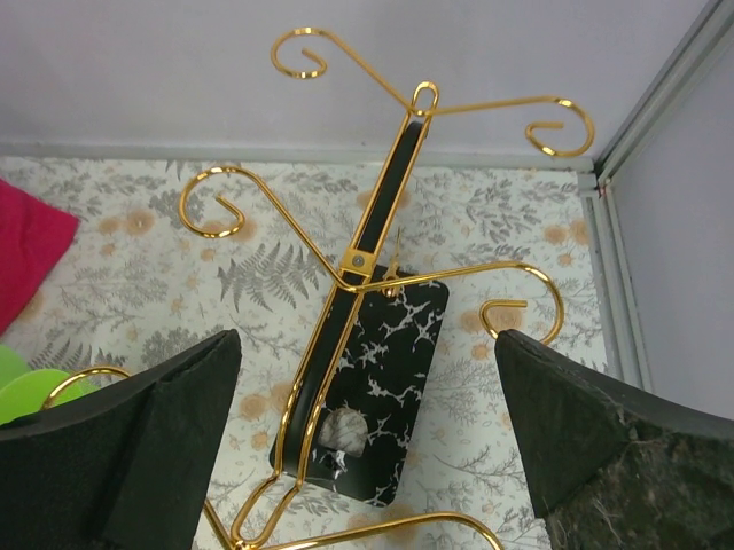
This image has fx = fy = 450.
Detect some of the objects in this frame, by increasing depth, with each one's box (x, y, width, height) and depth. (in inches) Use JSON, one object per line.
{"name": "green plastic object", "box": [0, 369, 95, 56], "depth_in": 14.6}
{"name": "green plastic object", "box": [0, 345, 31, 46], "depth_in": 16.3}
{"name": "red cloth", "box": [0, 180, 79, 153], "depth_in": 23.1}

